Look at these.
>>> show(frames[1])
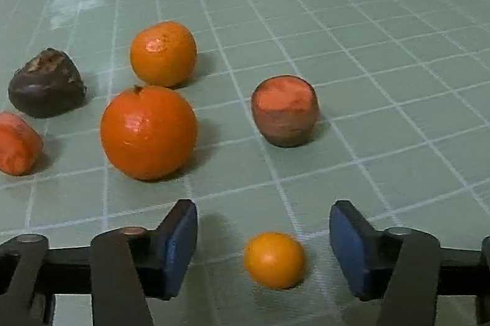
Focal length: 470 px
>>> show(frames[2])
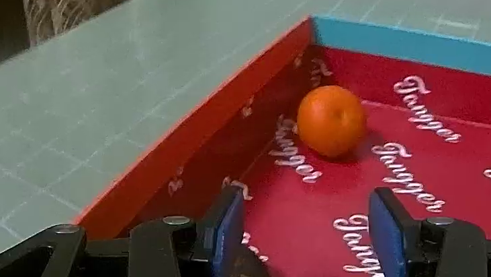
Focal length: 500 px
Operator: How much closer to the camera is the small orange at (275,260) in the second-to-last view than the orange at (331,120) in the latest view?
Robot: 13.0 cm
